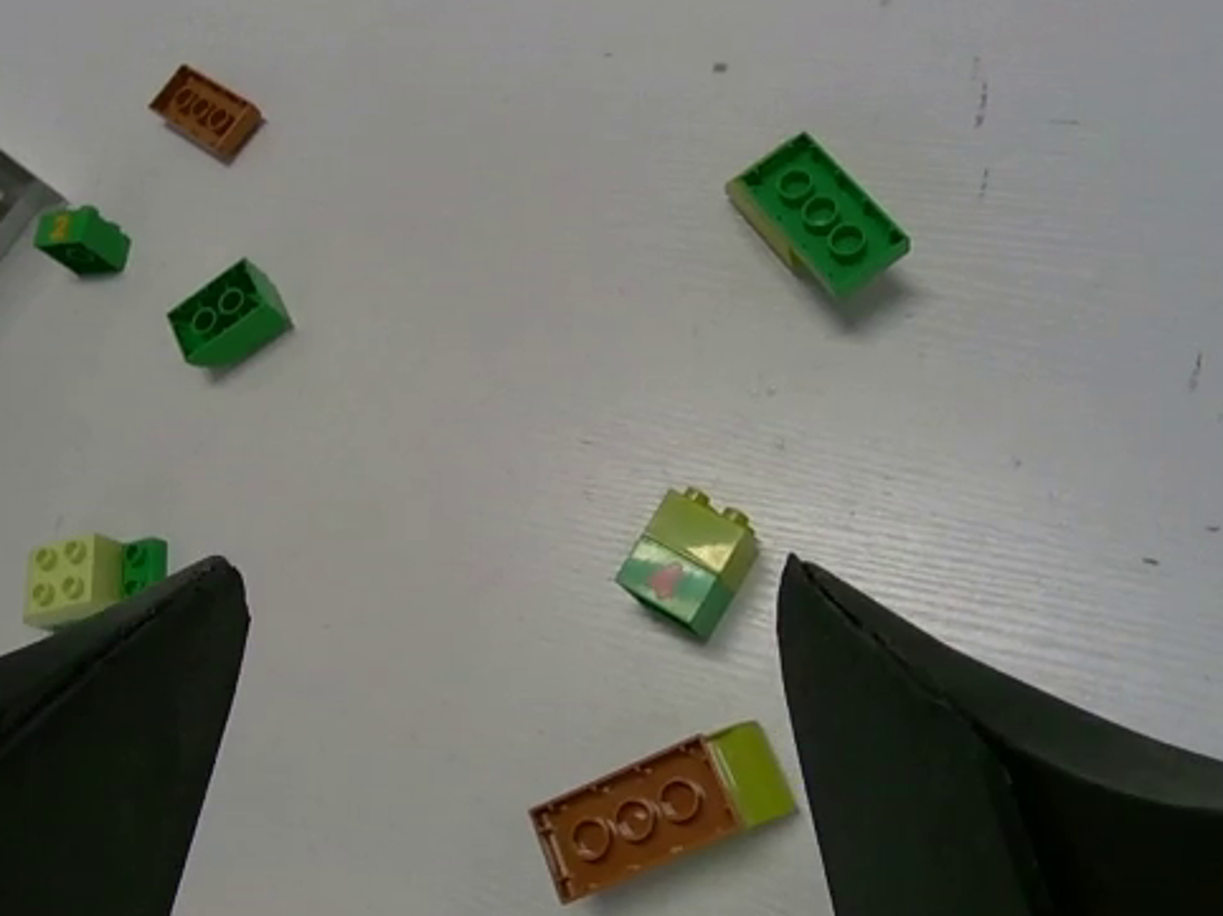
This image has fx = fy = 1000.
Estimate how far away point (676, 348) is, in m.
0.40
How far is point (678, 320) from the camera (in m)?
0.41
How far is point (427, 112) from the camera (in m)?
0.49
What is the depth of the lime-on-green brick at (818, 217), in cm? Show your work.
Real size ~ 3.7 cm
Opposite edges: (780, 255), (854, 182)
Size in the image = sqrt((854 - 780)**2 + (255 - 182)**2) = 104 px
Distance from the camera = focal length * real size / size in the image = 1000 * 3.7 / 104 = 35.6 cm
